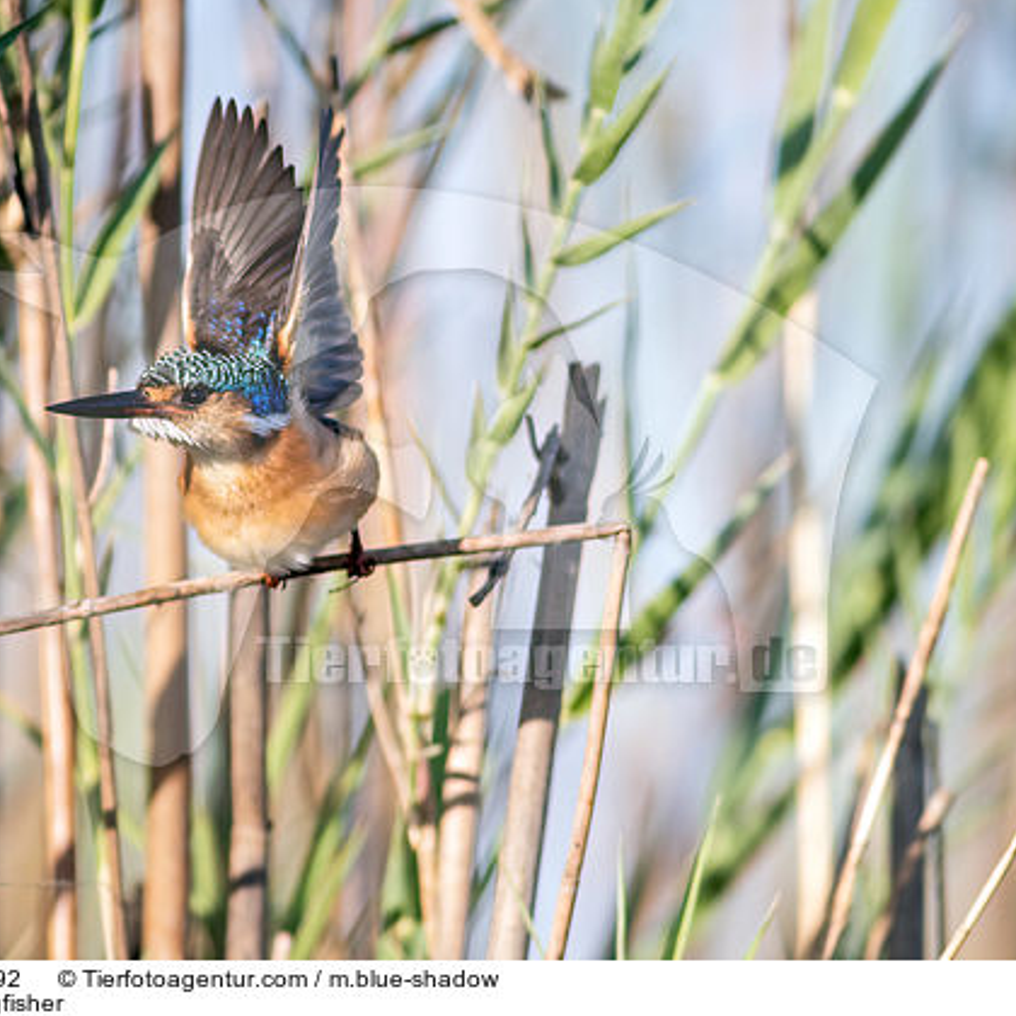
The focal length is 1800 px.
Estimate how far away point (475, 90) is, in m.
0.447
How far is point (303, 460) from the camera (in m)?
0.375
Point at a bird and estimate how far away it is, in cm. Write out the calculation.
Position in the image: (257, 361)
Opposite edges: (247, 110), (267, 584)
Apparent span = sqrt((267 - 247)^2 + (584 - 110)^2) = 474 px
Real span: about 10.0 cm
Distance = focal length * real span / apparent span = 1800 * 10.0 / 474 = 38.0 cm
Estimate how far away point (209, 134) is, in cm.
40.1
